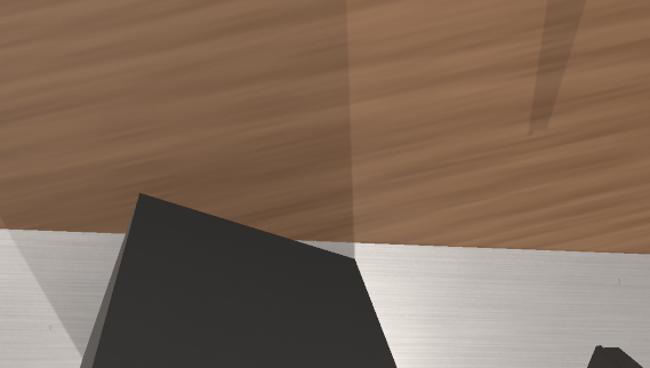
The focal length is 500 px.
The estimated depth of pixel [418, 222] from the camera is one hundred five millimetres.
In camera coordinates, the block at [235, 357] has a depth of sixty-seven millimetres.
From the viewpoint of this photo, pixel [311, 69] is eighty-five millimetres away.
